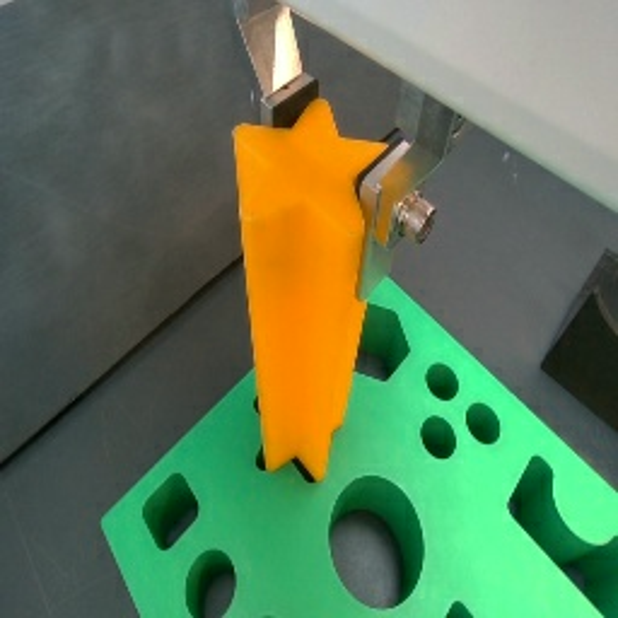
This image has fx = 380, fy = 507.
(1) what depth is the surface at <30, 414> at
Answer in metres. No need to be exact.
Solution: 0.28 metres
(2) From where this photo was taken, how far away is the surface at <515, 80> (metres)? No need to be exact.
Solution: 0.06 metres
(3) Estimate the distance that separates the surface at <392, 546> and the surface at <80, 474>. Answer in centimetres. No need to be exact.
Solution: 23 centimetres
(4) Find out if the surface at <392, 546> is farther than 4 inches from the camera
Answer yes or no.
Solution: Yes
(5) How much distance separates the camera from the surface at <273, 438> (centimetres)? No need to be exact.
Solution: 20 centimetres
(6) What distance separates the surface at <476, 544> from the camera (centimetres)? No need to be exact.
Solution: 21 centimetres
